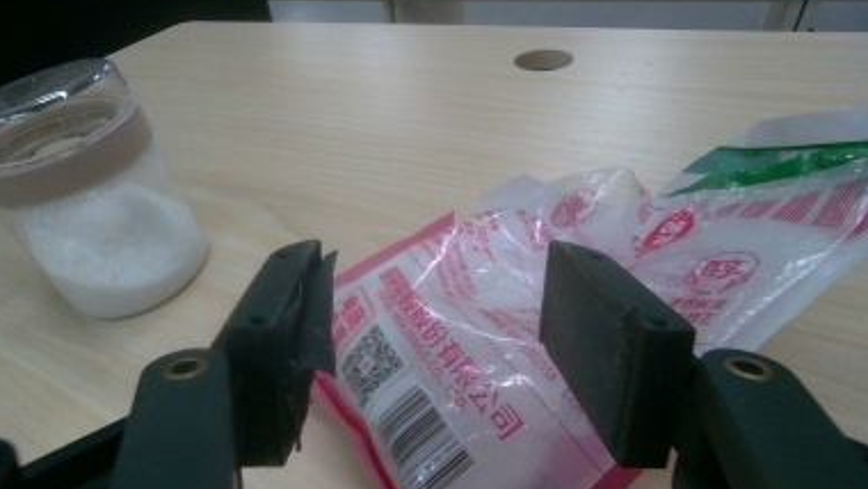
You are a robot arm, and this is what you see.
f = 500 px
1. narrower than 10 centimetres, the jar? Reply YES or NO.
YES
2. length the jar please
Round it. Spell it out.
twelve centimetres
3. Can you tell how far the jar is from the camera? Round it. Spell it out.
twenty-two centimetres
